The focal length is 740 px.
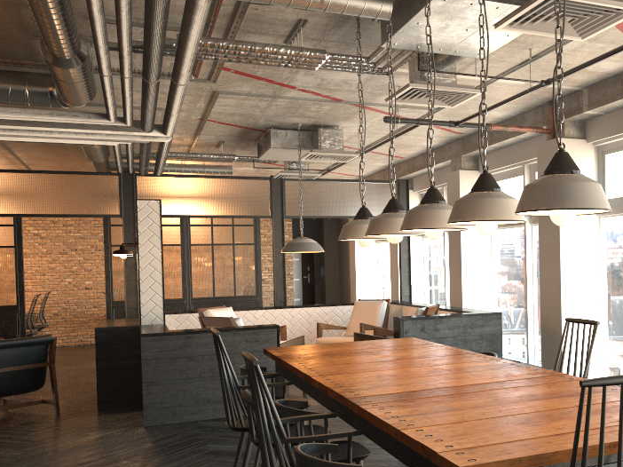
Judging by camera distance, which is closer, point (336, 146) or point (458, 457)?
point (458, 457)

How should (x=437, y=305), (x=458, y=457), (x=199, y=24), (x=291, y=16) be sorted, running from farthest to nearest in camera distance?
(x=437, y=305), (x=291, y=16), (x=199, y=24), (x=458, y=457)

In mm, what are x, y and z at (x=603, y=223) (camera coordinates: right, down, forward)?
(3073, -134, 7478)

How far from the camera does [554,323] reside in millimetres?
7502

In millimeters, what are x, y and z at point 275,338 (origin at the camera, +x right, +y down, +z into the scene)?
(-314, 1006, 7370)

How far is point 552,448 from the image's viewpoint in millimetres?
2171

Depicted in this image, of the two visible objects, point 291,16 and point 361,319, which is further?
point 361,319

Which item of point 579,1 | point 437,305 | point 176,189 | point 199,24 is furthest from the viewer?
point 176,189

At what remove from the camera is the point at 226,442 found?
6.21 metres

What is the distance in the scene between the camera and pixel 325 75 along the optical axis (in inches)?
275

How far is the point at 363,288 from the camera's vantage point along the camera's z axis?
1559 centimetres

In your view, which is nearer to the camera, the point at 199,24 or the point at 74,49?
the point at 199,24

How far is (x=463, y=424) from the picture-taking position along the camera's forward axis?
2616 mm

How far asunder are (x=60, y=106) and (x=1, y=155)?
234 inches

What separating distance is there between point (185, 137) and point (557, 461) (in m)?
8.90

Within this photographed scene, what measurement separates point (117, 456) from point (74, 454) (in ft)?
1.33

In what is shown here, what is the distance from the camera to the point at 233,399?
14.7 ft

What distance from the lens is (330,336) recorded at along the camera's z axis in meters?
9.98

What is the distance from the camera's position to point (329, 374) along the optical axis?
4135mm

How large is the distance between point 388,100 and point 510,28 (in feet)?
6.71

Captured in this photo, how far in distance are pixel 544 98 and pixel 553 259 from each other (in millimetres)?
1712

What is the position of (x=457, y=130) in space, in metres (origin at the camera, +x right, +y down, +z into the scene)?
(1.85, -1.35, 9.52)

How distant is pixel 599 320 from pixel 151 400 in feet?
14.6
